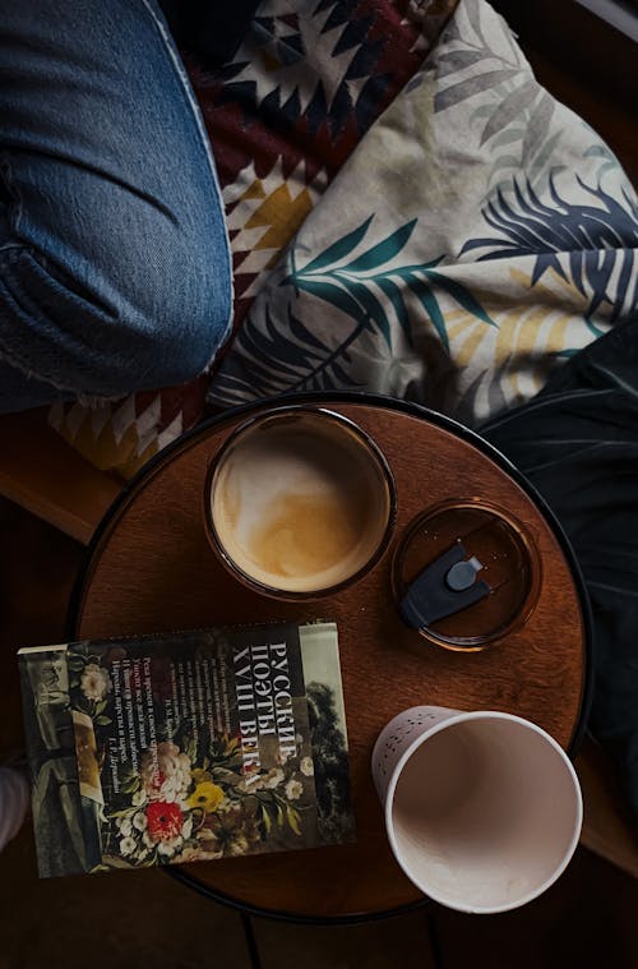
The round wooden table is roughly twenty-nine centimetres across.
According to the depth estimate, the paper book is seventy-three centimetres from the camera.
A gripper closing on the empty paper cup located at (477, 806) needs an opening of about ten centimetres.
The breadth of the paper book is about twelve centimetres.
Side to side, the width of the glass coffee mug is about ten centimetres.
